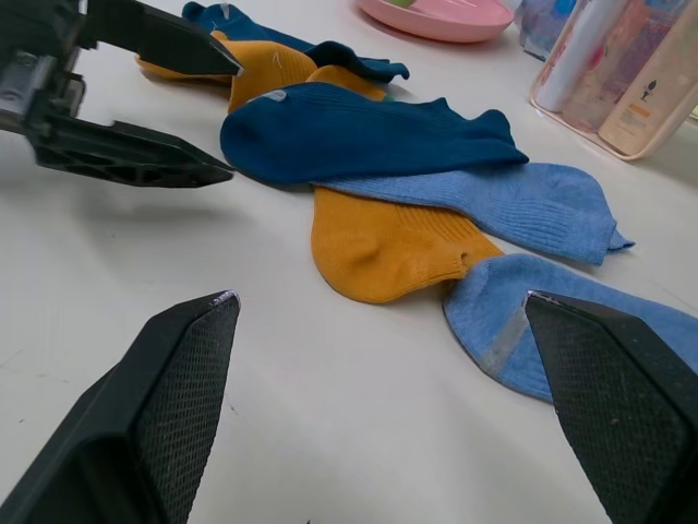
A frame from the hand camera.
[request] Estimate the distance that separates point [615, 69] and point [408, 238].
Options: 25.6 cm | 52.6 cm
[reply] 25.6 cm
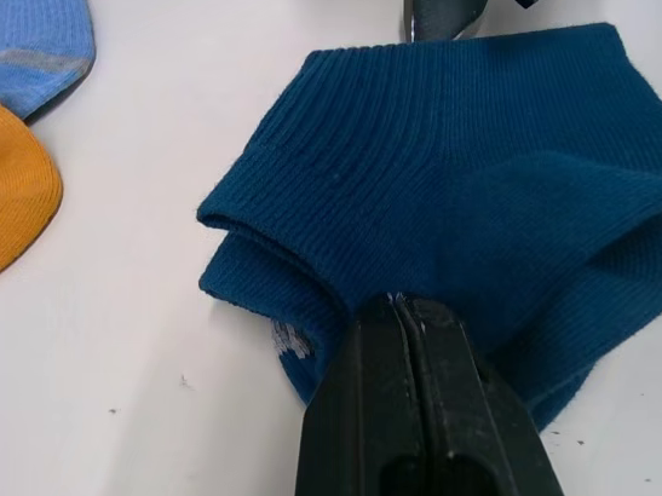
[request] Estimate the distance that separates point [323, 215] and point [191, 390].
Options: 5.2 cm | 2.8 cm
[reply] 5.2 cm
